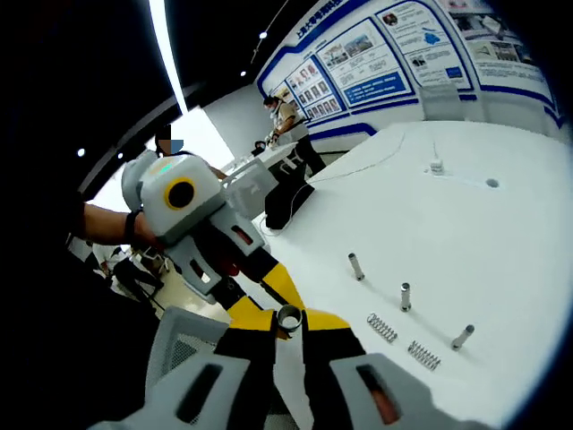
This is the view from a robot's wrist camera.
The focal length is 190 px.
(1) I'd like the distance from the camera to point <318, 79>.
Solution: roughly 94.5in
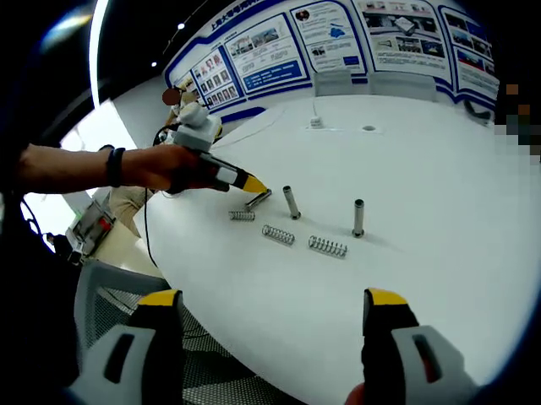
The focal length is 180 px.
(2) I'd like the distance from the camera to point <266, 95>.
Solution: roughly 92.8in
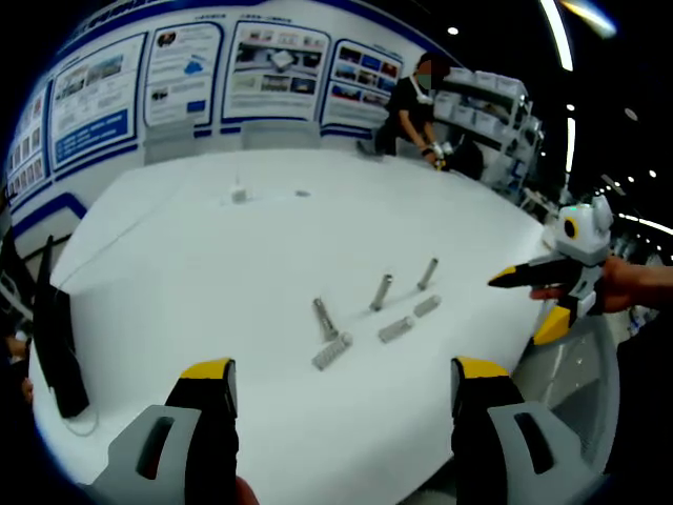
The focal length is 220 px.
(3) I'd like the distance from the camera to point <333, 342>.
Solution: roughly 9.8in
